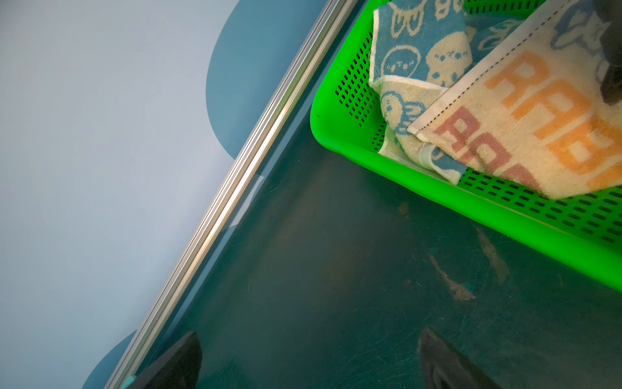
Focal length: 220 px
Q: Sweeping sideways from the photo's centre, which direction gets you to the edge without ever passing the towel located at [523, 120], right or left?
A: Left.
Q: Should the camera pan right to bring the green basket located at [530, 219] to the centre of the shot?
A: Yes.
